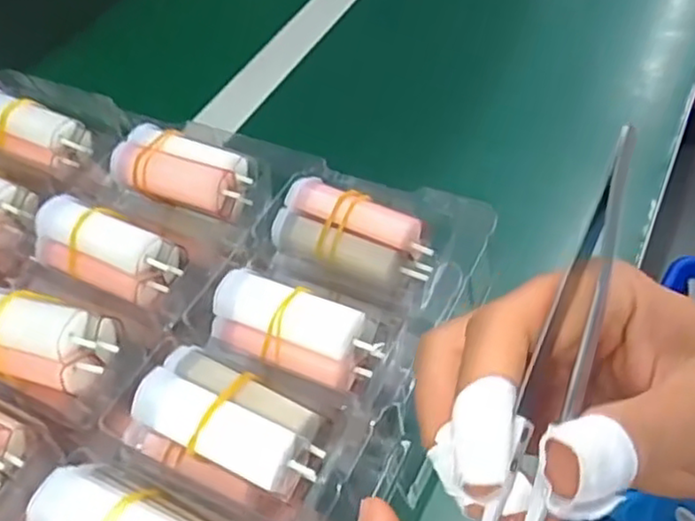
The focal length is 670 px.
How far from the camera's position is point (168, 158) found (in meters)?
0.33

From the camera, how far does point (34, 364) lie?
0.846ft

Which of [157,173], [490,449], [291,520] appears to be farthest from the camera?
[157,173]

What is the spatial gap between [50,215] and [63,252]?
1.8cm

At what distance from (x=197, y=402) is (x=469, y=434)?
4.55 inches

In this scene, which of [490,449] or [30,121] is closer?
[490,449]

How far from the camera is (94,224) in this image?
0.30 m

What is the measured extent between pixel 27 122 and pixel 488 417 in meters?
0.30

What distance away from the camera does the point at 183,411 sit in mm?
238

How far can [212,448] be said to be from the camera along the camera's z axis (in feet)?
0.76

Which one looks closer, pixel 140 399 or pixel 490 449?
pixel 490 449

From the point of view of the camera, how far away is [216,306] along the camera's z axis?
0.896ft

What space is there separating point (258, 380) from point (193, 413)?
0.03m

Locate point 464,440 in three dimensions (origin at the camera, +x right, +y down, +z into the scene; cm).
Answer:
(2.8, 4.3, 15.8)

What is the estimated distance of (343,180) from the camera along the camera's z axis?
1.037ft

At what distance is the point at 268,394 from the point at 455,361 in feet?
0.27

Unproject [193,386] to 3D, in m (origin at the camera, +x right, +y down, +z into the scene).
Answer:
(-0.056, 0.045, 0.241)

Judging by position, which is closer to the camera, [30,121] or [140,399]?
[140,399]

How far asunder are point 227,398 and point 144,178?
137 millimetres

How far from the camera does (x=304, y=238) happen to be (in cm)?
29.5

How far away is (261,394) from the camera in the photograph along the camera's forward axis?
0.24 metres

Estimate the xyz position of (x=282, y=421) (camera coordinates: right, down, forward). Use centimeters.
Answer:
(-2.3, 5.6, 23.3)

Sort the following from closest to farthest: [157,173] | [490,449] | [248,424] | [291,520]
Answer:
[490,449]
[248,424]
[291,520]
[157,173]
